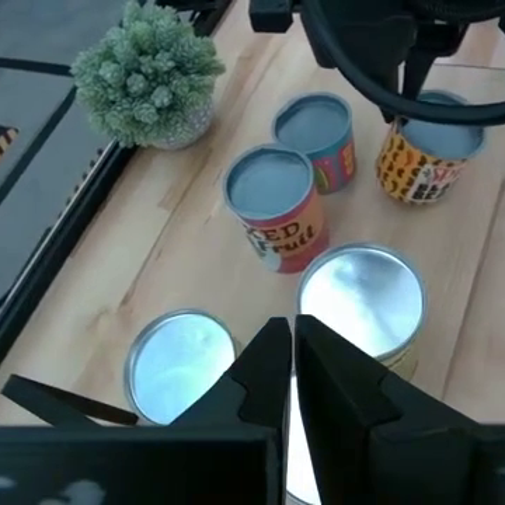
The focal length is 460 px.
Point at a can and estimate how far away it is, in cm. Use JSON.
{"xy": [272, 198], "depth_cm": 31.6}
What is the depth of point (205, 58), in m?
0.46
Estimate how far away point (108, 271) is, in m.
0.49
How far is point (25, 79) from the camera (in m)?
2.40
